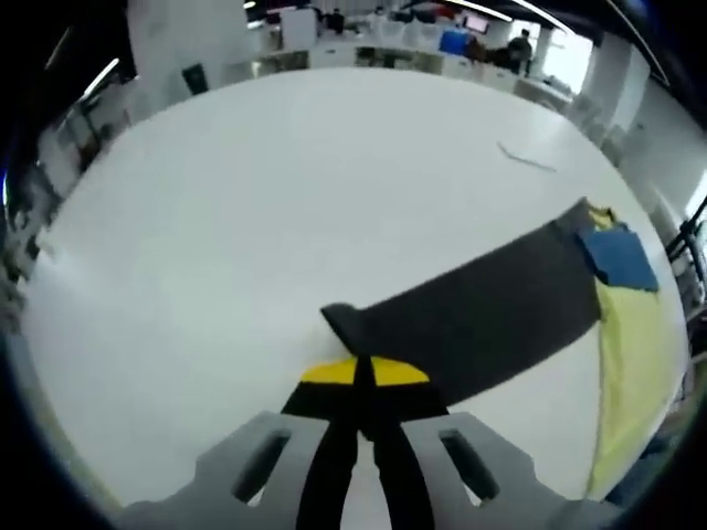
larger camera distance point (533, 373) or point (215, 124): point (215, 124)
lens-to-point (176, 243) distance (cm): 20.6
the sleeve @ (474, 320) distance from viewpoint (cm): 16.4
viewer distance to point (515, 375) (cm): 14.2
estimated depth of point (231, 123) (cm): 37.7
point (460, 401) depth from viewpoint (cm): 13.6
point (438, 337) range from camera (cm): 15.8
